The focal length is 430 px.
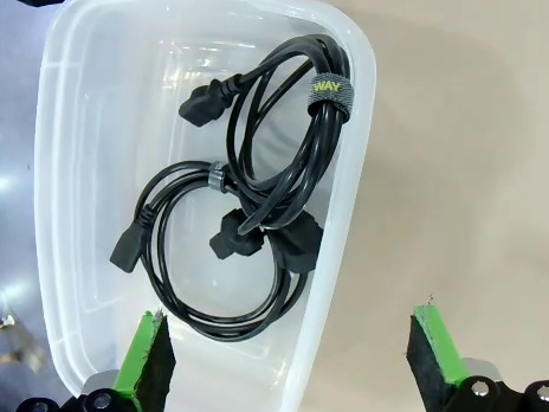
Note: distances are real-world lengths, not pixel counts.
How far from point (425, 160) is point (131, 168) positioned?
0.778ft

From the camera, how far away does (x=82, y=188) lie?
1.010ft

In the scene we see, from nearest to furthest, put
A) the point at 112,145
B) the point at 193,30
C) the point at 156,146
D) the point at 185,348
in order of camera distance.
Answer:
the point at 193,30
the point at 112,145
the point at 156,146
the point at 185,348

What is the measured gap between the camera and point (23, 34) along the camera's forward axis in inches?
61.02

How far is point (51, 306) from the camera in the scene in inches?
12.18

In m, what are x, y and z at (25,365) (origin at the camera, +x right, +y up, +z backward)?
(-1.591, -1.002, -2.280)

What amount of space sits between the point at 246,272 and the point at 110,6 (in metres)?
0.229

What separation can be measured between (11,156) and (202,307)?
1.844 metres

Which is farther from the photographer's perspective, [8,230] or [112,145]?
[8,230]

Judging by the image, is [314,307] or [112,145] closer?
[314,307]

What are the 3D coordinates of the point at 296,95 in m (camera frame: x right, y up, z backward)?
(0.015, 0.079, -0.301)

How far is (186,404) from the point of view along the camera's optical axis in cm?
44.7

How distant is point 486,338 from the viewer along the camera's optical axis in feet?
1.003

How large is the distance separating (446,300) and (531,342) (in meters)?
0.085

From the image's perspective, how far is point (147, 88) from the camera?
1.087ft

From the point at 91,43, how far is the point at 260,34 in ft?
0.393

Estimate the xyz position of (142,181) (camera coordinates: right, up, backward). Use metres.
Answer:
(-0.114, 0.021, -0.359)

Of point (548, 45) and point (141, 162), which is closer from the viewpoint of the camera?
point (548, 45)

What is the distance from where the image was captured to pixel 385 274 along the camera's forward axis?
0.323 meters

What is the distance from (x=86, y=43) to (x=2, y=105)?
188.0 cm

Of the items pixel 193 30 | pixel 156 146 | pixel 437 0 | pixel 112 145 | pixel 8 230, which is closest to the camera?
pixel 437 0

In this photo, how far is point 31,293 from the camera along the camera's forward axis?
1.992 m

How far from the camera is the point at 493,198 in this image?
27.9cm
